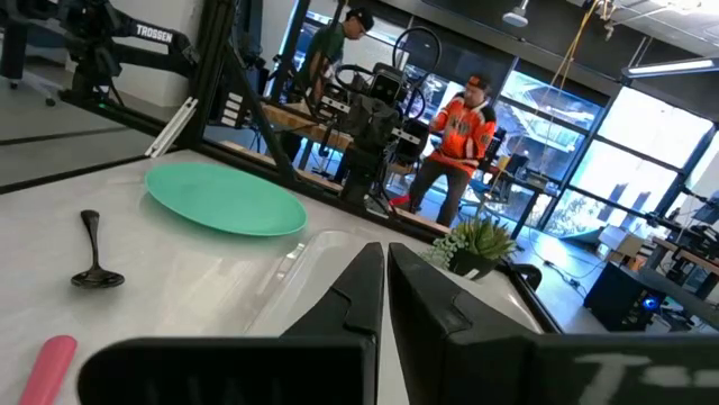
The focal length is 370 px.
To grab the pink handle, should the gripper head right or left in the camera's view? left
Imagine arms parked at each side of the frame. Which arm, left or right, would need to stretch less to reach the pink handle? left
